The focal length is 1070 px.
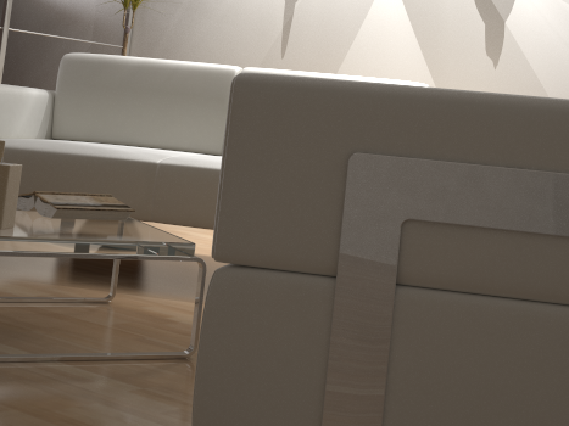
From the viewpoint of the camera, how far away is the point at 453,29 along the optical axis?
14.8 feet

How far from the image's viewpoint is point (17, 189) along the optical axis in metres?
2.43

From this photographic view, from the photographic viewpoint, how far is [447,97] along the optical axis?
1.08 m

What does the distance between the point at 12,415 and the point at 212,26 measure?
3.73 metres

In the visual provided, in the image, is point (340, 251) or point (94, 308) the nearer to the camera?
point (340, 251)

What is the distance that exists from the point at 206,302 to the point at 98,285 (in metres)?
2.26

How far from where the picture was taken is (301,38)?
16.6ft

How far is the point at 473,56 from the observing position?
4.43m

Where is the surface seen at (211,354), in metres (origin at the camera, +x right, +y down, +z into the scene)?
(-0.07, 0.14, 1.16)

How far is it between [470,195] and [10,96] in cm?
310

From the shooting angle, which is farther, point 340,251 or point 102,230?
point 102,230

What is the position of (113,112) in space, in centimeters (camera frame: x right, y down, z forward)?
(-64, -38, 414)

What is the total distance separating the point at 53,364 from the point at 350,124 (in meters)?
1.39

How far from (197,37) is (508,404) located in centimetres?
462

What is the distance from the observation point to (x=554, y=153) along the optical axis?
105cm

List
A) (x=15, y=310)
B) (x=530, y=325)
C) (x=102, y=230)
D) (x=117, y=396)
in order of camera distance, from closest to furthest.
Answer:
(x=530, y=325) → (x=117, y=396) → (x=102, y=230) → (x=15, y=310)

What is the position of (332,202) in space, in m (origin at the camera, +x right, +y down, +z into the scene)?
(0.05, -0.01, 1.11)

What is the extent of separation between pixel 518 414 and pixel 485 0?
3.55 m

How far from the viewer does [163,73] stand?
13.6 ft

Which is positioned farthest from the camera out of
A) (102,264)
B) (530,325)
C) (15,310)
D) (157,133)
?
(157,133)

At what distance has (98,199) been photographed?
111 inches

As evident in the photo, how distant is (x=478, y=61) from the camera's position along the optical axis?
4.42m
